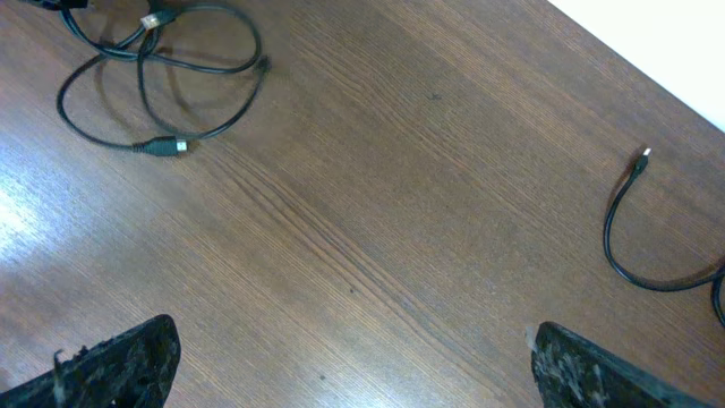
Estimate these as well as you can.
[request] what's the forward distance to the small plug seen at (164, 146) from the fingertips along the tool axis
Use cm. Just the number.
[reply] 32.3
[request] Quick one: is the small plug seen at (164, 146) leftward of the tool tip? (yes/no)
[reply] Yes.
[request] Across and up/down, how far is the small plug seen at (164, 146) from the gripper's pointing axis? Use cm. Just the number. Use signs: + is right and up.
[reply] [-21.8, -4.1]
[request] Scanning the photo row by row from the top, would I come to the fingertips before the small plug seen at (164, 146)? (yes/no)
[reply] No.
